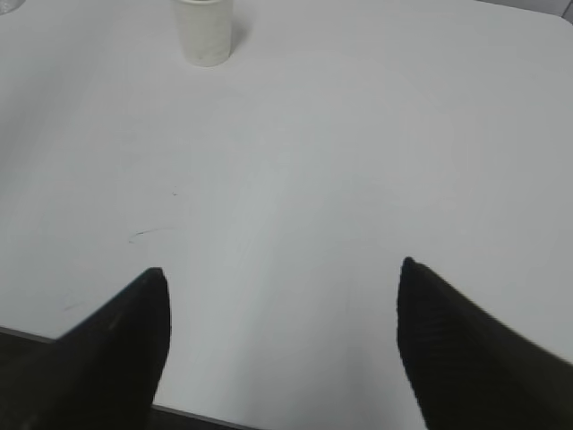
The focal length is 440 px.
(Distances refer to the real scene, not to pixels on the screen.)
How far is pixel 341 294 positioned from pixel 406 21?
1.336 feet

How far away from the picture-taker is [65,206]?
1.231 feet

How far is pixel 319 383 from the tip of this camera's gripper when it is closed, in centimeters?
21.5

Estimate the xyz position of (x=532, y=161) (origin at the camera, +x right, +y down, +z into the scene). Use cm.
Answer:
(24.7, -3.7, 44.9)

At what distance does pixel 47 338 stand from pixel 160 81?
0.282m

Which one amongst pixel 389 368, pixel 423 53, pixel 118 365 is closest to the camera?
pixel 118 365

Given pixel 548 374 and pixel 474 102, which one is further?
pixel 474 102

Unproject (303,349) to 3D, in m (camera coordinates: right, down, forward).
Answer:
(0.011, 0.110, 0.321)

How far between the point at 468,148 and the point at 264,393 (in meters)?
0.313

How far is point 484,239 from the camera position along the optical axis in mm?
389

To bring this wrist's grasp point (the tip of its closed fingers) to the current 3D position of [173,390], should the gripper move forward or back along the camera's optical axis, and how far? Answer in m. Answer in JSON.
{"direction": "forward", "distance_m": 0.177}

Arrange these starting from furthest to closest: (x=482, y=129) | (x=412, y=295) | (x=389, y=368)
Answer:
(x=482, y=129)
(x=389, y=368)
(x=412, y=295)

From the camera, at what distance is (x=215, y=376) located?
1.001 ft

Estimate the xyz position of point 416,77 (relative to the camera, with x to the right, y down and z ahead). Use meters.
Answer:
(0.150, -0.142, 0.517)

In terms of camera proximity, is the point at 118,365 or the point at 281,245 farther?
the point at 281,245

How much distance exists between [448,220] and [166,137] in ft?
0.910

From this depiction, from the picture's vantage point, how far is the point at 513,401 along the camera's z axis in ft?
0.213

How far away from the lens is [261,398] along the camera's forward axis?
0.300 m

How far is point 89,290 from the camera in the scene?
33.4 cm

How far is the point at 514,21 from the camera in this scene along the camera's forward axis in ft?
1.993

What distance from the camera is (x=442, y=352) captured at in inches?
3.61

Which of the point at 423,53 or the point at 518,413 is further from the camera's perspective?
the point at 423,53

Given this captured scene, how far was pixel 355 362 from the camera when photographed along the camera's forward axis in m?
0.318

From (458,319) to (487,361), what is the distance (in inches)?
0.57

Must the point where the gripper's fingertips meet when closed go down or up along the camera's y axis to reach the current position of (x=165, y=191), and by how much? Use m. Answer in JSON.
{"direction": "up", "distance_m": 0.032}

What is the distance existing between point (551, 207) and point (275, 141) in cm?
26.9

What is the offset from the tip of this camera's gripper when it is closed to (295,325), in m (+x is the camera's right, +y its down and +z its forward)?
(0.007, 0.070, 0.209)
